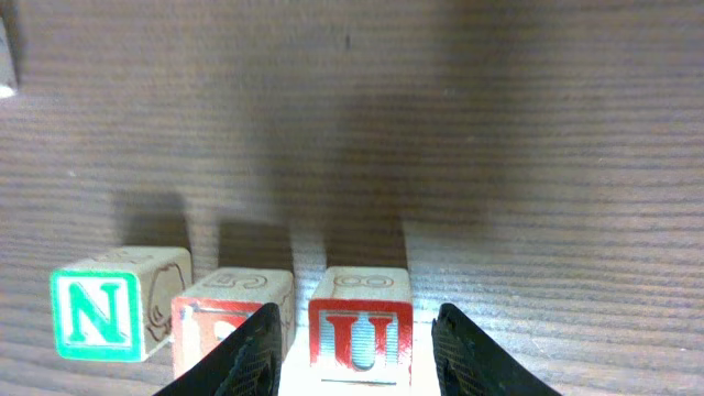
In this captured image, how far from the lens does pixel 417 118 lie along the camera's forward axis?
0.12 meters

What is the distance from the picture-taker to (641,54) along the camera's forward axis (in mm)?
114

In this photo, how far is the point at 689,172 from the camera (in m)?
0.12

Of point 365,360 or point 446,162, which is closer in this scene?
point 365,360

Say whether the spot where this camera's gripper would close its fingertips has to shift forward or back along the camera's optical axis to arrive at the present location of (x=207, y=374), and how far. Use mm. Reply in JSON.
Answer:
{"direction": "back", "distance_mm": 34}

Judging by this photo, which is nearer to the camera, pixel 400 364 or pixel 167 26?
pixel 400 364

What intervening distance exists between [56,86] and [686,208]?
0.749ft

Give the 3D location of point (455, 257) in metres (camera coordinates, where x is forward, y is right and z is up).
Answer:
(0.126, 0.036, -0.021)

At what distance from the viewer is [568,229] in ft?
0.40

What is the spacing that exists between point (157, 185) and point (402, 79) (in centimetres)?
9.8

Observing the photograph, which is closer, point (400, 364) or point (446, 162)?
point (400, 364)

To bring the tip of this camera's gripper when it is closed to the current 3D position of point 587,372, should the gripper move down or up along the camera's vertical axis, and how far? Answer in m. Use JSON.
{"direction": "down", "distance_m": 0.029}

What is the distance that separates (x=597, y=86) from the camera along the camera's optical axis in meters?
0.12

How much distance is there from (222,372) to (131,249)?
0.09 metres

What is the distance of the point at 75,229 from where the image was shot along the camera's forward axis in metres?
0.14

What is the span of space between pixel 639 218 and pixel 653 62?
5.1 cm

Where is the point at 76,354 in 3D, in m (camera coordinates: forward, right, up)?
(0.111, -0.087, -0.049)

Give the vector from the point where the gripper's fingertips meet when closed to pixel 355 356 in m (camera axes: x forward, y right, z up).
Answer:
(0.000, 0.001, -0.009)

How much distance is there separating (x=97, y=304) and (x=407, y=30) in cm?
13.1

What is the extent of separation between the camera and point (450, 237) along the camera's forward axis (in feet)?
0.41

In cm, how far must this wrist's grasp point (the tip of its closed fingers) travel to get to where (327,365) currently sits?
1.3

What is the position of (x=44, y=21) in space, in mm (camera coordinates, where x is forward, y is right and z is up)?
(131, -115, 65)

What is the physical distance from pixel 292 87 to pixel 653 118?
121 millimetres

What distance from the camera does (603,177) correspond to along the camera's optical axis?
0.390 feet

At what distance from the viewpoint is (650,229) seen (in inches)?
4.70
